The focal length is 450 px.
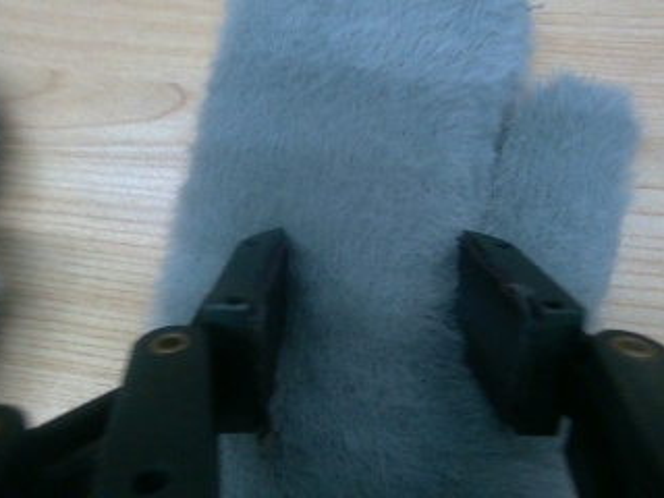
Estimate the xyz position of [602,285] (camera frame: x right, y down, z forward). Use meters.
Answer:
(0.066, 0.009, 0.110)

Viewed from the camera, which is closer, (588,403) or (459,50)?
(588,403)

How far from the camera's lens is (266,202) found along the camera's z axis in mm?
108

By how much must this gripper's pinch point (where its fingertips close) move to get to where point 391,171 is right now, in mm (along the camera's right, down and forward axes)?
(6, -27, -7)

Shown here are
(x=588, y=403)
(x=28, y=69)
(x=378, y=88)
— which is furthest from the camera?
(x=28, y=69)

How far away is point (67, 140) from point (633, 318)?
0.544ft

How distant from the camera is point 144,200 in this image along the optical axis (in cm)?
12.8

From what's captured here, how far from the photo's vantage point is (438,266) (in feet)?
0.327

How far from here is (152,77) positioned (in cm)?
13.9

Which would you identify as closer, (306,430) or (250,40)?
(306,430)

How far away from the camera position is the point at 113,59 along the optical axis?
142 mm

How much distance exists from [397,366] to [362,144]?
5.2 centimetres

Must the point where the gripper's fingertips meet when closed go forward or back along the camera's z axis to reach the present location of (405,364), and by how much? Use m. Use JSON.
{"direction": "back", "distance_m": 0.018}

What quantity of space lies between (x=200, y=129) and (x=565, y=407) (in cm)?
10.9

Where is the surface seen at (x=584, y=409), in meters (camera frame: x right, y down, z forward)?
(0.037, 0.024, 0.067)

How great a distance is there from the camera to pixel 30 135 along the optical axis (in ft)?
0.441

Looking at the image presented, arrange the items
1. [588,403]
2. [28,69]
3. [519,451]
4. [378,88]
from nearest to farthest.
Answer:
[588,403]
[519,451]
[378,88]
[28,69]

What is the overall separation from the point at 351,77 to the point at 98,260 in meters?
0.084

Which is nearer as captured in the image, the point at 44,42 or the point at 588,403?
the point at 588,403

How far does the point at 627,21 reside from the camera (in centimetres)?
14.0

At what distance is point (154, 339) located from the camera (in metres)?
0.067

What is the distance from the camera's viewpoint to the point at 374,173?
106 mm

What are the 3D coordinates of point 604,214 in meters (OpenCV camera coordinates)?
(0.065, -0.008, 0.108)

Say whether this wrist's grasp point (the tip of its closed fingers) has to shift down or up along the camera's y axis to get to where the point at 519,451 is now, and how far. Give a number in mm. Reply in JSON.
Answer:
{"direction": "down", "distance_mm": 31}

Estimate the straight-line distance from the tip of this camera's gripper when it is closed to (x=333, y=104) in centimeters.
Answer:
4.6

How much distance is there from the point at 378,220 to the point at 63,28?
0.415 ft

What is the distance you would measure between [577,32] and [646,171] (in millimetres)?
49
